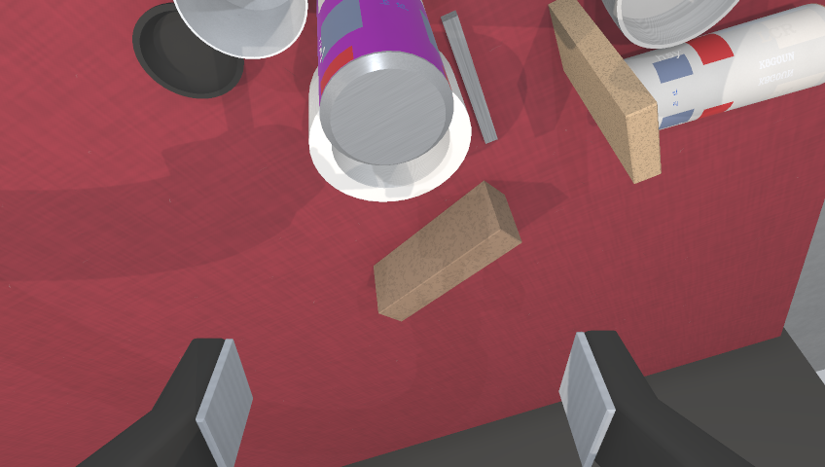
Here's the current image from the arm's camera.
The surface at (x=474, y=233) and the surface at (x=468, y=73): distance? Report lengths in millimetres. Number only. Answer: 131
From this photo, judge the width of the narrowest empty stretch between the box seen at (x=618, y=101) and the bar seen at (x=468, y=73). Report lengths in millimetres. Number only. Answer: 54
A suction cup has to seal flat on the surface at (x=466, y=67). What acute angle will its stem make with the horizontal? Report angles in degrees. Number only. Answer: 90
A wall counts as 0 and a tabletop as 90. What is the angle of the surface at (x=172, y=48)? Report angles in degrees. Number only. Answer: 90
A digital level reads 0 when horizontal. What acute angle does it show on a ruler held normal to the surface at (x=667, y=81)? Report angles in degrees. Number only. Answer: 40
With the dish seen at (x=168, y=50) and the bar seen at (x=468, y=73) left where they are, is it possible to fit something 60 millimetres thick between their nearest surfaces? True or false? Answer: true
